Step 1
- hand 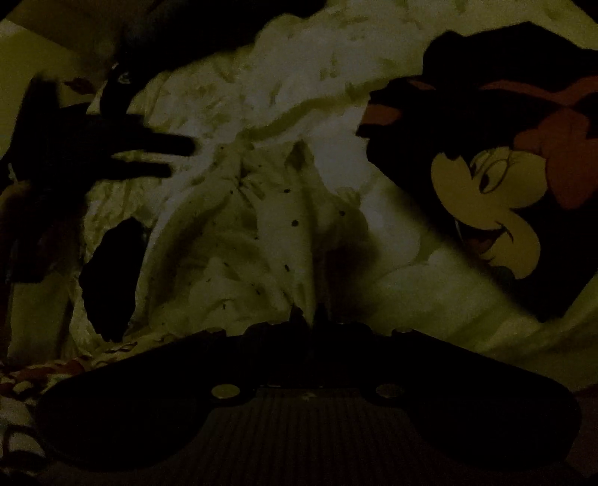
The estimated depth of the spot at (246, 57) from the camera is sixteen inches.
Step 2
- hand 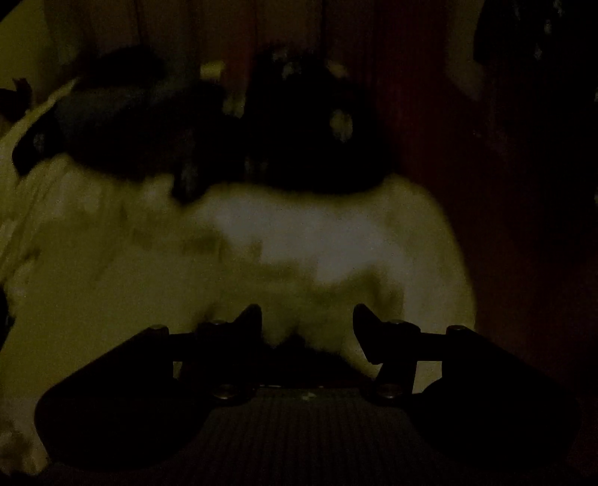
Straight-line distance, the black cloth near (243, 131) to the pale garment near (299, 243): eight inches.
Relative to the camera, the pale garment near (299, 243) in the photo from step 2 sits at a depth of sixteen inches.
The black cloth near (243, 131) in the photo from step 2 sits seventeen inches from the camera.
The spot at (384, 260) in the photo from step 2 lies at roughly sixteen inches from the camera.
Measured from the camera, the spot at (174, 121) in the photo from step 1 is nineteen inches away.
